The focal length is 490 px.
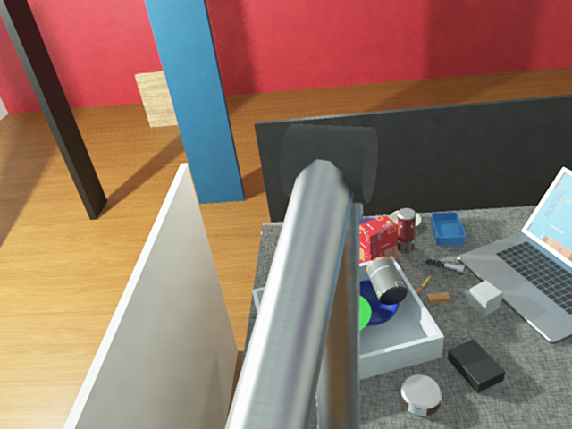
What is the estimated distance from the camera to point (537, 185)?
1.785 m

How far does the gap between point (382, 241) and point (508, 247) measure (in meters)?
0.392

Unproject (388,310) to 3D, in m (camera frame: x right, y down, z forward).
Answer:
(0.269, 0.252, 1.286)

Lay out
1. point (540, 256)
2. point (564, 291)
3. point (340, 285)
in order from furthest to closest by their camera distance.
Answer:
point (540, 256), point (564, 291), point (340, 285)

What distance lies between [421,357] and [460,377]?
9.5cm

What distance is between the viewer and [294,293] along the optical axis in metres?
0.482

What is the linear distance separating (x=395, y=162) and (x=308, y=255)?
132.4 cm

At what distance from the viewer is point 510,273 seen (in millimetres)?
1340

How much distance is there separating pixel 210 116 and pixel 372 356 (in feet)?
6.384

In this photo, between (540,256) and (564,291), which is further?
(540,256)

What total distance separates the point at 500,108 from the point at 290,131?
49.31 inches

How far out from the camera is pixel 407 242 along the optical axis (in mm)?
1448

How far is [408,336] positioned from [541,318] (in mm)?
326

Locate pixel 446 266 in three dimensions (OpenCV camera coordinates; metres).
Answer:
(0.452, 0.147, 1.382)

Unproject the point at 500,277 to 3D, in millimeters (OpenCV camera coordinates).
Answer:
(583, 172, 1334)

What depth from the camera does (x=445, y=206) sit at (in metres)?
1.861

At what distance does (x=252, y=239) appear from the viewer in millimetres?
2740

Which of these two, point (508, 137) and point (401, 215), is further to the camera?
point (508, 137)

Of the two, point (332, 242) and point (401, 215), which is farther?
point (401, 215)

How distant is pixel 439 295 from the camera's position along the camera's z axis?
129.9 cm

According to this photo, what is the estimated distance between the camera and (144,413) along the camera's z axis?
113.1cm

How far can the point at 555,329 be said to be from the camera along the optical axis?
117.7 centimetres

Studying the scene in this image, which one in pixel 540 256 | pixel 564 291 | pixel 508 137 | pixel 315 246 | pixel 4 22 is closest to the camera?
pixel 315 246
